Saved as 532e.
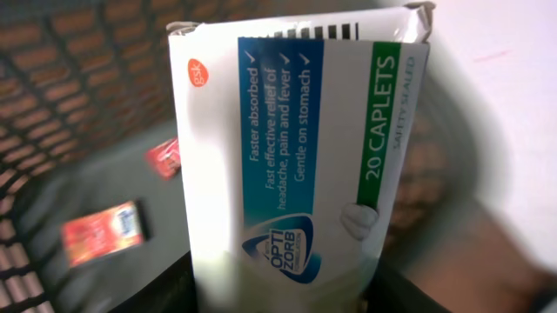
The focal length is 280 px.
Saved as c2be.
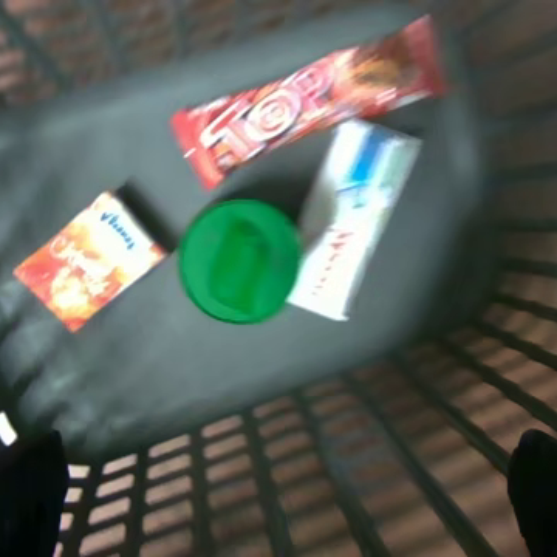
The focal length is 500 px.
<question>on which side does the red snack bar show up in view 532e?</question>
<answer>left</answer>
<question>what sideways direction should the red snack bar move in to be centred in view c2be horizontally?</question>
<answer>left</answer>
